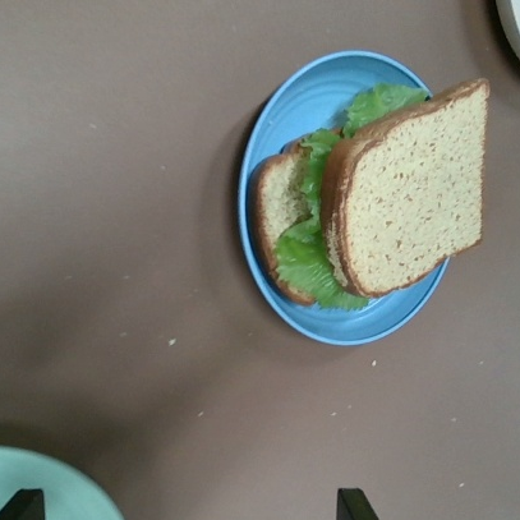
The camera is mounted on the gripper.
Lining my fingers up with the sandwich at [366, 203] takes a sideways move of 9.2 centimetres to the right.
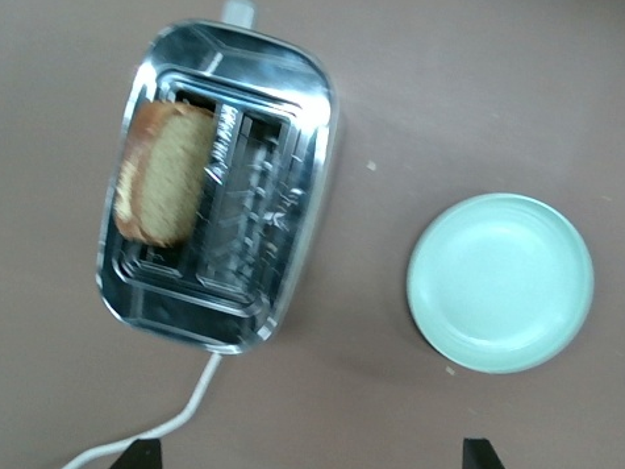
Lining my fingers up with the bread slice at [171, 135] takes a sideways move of 11.4 centimetres to the left.
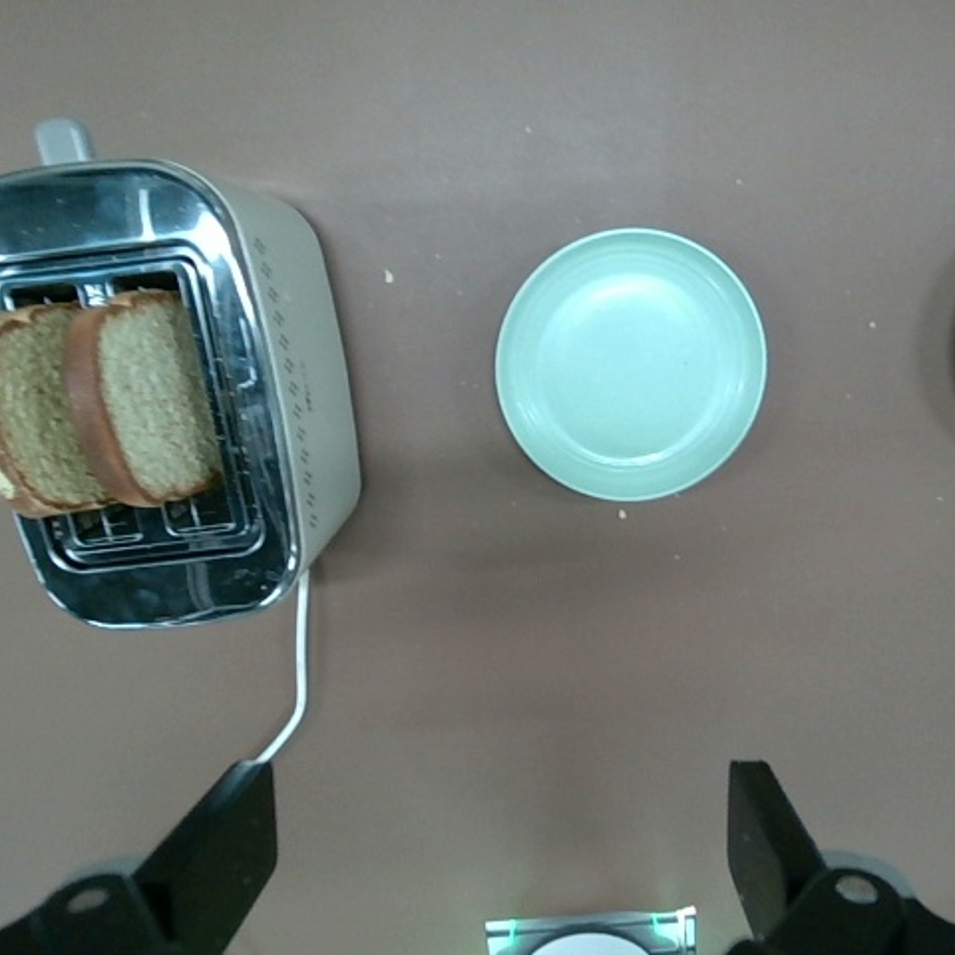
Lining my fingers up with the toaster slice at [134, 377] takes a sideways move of 19.8 centimetres to the left.
